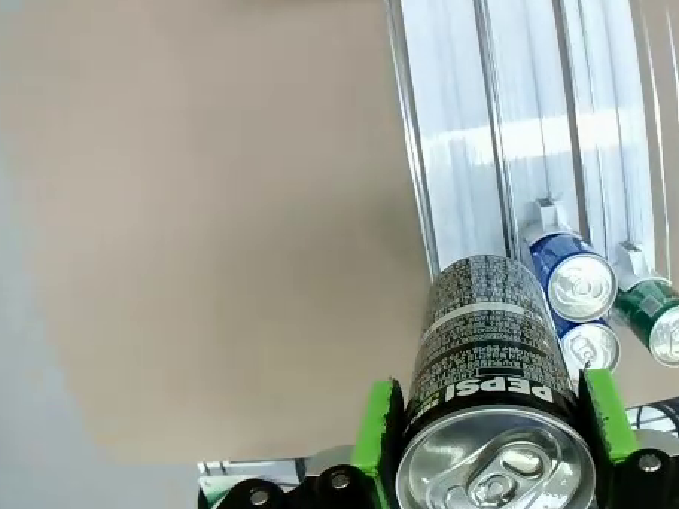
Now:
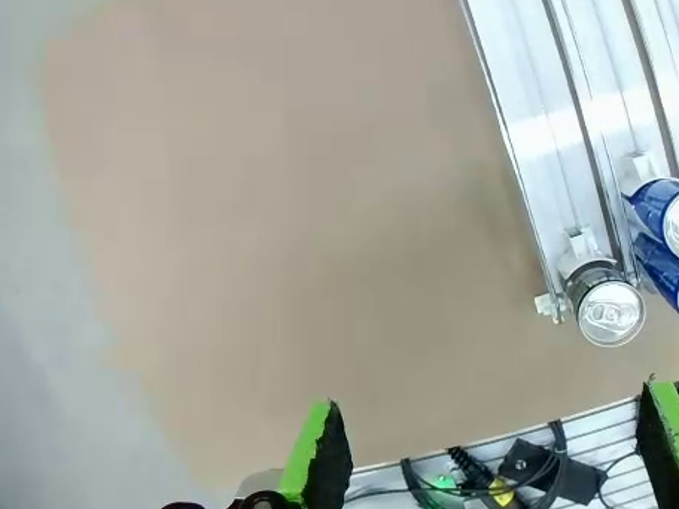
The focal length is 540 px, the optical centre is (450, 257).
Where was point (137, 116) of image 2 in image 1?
[77, 93]
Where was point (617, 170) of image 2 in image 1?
[523, 216]
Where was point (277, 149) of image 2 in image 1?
[201, 146]
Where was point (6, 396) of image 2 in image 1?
out of view
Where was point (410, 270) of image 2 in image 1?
[312, 281]
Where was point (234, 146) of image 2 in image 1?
[161, 137]
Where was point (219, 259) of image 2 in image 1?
[135, 244]
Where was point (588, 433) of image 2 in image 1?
hidden
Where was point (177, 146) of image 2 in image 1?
[110, 129]
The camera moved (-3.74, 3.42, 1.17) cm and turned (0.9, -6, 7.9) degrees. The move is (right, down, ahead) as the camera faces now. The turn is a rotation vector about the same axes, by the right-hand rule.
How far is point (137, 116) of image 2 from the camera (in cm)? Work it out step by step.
Same point in image 1: (77, 93)
Lens distortion: too large to triangulate
Depth by eye ~ 49.2 cm
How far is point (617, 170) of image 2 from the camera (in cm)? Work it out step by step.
Same point in image 1: (523, 216)
Lens distortion: too large to triangulate
Depth by eye ~ 47.7 cm
